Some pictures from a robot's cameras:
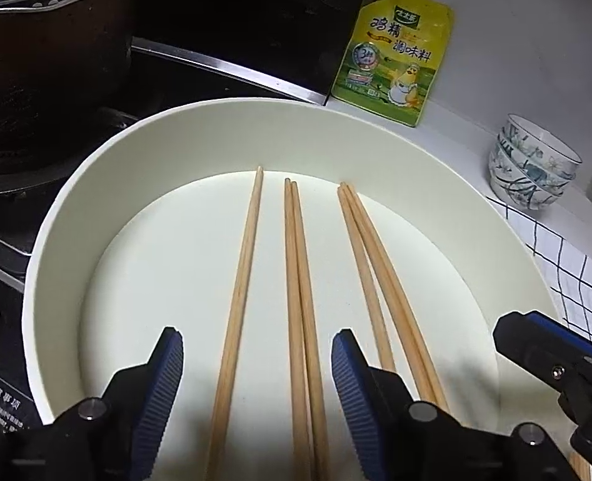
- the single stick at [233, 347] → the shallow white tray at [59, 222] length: 10.3cm.
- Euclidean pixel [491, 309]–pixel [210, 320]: 20.1cm.
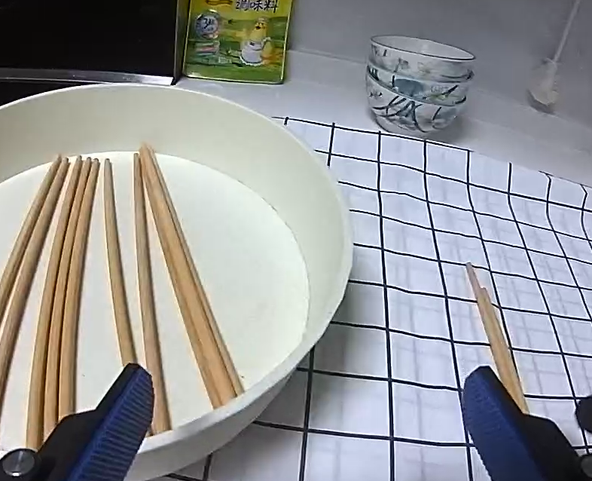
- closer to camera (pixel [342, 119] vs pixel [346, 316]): Pixel [346, 316].
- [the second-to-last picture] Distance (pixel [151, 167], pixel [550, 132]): 56.3cm.
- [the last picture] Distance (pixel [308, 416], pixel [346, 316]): 7.9cm.
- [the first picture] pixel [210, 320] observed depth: 19.4cm.
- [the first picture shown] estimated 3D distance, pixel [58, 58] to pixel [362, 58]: 38.7cm.
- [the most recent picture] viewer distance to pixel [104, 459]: 8.2cm.
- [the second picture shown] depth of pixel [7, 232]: 27.4cm.
